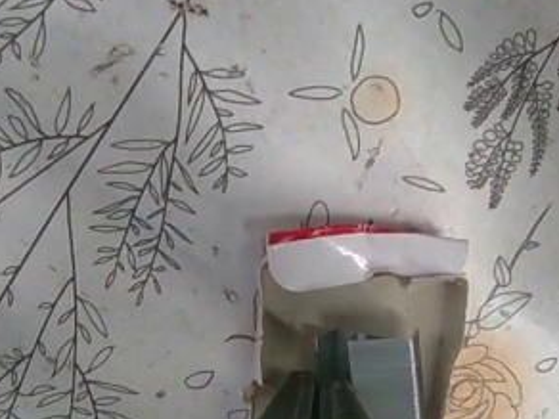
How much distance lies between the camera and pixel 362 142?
145 millimetres

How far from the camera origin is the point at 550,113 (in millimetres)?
145

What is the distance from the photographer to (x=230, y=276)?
0.483 feet

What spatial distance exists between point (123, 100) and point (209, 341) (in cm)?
4.9

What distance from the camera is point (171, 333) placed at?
14.8 centimetres

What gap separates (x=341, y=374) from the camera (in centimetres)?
13.7

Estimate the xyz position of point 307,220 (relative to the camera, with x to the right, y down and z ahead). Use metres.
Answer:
(0.006, 0.002, 0.146)

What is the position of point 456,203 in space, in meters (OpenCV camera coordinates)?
(0.035, -0.001, 0.146)

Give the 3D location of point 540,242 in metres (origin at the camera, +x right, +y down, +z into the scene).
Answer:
(0.053, 0.007, 0.148)

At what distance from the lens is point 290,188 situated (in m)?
0.14

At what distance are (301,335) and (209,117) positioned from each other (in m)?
0.04

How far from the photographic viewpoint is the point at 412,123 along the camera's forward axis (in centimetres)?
14.5

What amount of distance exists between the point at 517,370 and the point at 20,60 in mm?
114

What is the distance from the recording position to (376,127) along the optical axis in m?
0.14

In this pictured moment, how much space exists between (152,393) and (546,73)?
100 mm

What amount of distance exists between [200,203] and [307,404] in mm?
45

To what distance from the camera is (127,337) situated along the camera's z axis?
0.486ft

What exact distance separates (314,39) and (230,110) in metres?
0.02
